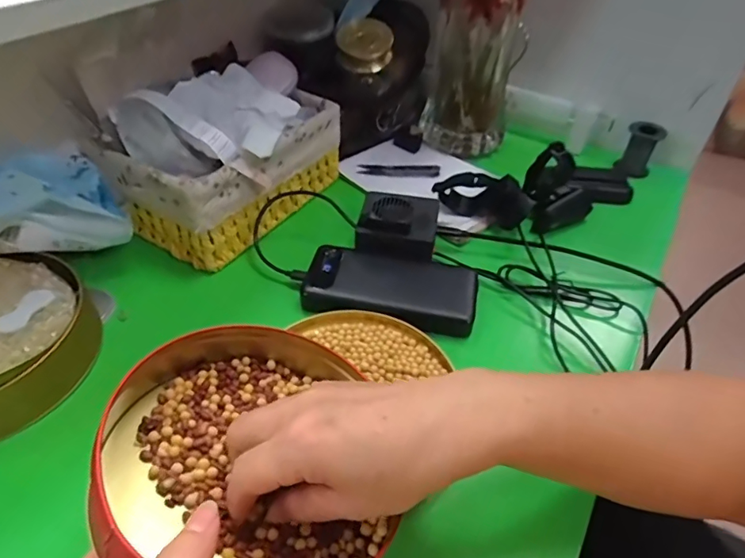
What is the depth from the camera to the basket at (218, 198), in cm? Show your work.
Edges: (105, 175), (336, 103)
Actual size parallel to the image plane ≈ 26.0 cm
Size in pixels = √((336 − 105)² + (175 − 103)²) = 242 px
Focal length ≈ 500 px
Depth = focal length × actual size ÷ size in pixels = 500 × 26.0 ÷ 242 = 53.7 cm
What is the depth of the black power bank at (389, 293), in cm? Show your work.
Edges: (303, 280), (475, 310)
Actual size parallel to the image plane ≈ 16.3 cm
Size in pixels = √((475 − 303)² + (310 − 280)²) = 175 px
Depth = focal length × actual size ÷ size in pixels = 500 × 16.3 ÷ 175 = 46.6 cm
